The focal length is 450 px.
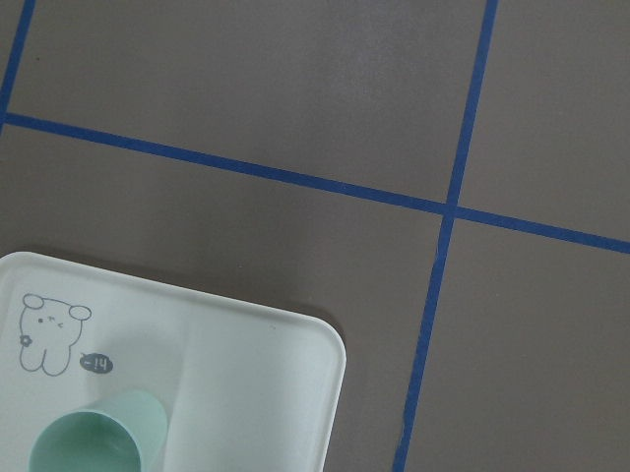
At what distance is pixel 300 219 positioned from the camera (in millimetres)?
395

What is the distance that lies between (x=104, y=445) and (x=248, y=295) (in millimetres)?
172

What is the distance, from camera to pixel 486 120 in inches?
15.66

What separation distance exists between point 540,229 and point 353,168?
0.171m

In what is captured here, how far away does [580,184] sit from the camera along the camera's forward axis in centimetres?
39.5

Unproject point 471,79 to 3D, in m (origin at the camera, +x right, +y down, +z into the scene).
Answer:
(0.137, -0.137, 0.400)

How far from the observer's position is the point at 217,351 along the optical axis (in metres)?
0.386

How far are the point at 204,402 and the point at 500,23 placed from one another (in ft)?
1.376

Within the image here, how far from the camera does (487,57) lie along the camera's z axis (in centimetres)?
40.1

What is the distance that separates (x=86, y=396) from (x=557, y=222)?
0.431 m

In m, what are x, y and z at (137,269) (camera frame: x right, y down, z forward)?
(-0.154, 0.031, 0.393)

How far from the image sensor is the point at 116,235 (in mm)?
394

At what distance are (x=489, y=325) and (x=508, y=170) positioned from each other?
13.6 centimetres

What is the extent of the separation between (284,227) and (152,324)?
0.140m

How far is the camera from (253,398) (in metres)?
0.384

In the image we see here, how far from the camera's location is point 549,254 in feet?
1.286

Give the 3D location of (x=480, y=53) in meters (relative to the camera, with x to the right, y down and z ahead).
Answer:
(0.146, -0.160, 0.401)

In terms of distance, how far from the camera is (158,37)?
1.320 feet
